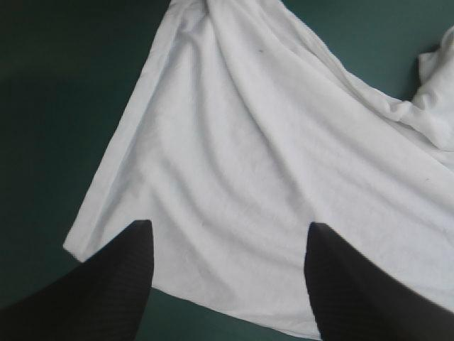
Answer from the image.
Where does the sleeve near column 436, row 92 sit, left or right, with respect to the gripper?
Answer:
Right.
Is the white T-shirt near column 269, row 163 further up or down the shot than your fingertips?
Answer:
Up.
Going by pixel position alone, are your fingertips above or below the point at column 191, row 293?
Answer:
Above.
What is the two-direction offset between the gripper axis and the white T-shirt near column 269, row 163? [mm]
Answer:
Right by 43 millimetres; down by 63 millimetres.
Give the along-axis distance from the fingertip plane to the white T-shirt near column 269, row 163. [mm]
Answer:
230 millimetres.
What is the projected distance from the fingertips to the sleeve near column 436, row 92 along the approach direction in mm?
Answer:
275 millimetres.
